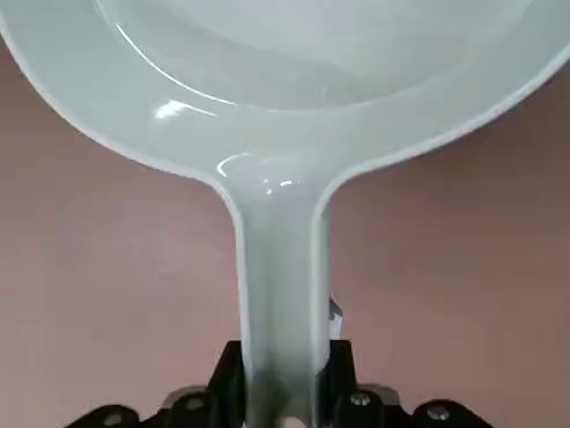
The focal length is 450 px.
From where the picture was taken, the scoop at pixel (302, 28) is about 7.1 in away.
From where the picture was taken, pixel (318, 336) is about 5.4 in away.
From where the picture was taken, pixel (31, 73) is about 5.8 in away.
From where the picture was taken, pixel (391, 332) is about 13.7 in away.
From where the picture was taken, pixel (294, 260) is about 5.5 in away.
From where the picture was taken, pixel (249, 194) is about 5.7 in away.
